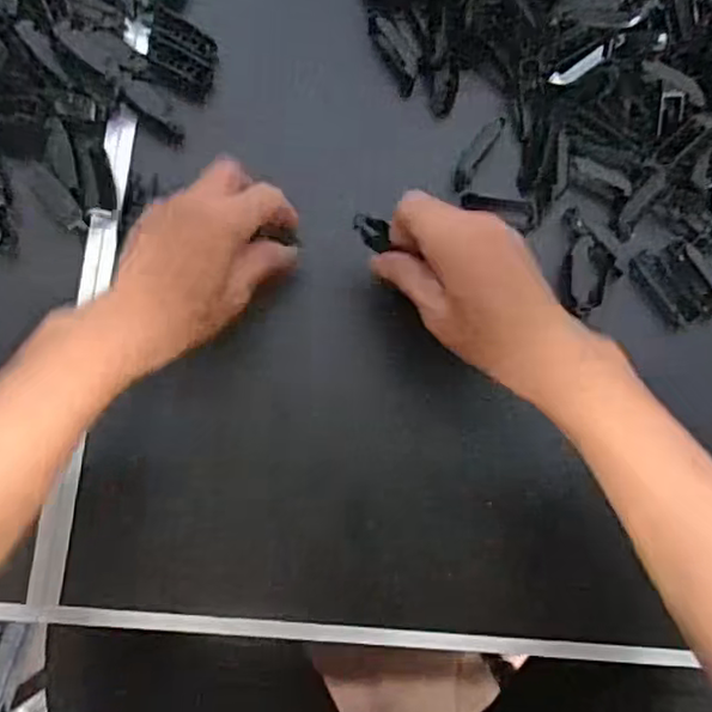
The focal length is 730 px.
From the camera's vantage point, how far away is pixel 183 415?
48.3cm

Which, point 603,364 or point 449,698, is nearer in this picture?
point 603,364

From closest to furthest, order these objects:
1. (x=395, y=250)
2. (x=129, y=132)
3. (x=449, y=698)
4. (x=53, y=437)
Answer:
(x=53, y=437) < (x=395, y=250) < (x=129, y=132) < (x=449, y=698)

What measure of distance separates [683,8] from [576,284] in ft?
0.659

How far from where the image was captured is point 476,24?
489mm

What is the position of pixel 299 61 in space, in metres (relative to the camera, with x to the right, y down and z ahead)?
(-0.039, -0.203, 0.504)

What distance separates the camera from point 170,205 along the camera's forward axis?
0.388 meters

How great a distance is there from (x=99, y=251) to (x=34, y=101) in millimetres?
100

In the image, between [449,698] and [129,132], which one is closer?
[129,132]

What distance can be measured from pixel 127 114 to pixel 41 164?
64mm

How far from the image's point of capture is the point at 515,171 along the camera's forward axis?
19.30 inches

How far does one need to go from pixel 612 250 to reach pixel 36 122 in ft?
1.232

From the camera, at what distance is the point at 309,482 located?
1.662 ft

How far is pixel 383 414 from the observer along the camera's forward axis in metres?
0.512

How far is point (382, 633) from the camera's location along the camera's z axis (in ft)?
1.626

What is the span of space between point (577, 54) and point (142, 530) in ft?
1.375

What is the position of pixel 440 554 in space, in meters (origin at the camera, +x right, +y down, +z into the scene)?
(0.058, 0.135, 0.498)

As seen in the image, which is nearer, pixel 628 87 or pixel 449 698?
pixel 628 87

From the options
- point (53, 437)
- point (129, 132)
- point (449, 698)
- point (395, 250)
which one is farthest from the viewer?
point (449, 698)

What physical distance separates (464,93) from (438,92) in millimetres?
18

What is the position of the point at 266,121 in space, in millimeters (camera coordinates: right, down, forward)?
(-61, -161, 501)

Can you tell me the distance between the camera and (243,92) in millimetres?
498

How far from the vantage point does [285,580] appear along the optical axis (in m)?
0.495
